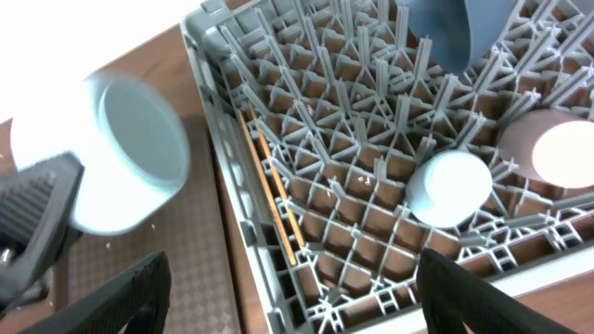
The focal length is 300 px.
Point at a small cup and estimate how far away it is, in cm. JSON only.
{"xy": [450, 184], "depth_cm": 26.8}
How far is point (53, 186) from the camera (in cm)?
17.0
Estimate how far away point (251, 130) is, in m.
0.447
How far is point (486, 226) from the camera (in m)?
0.331
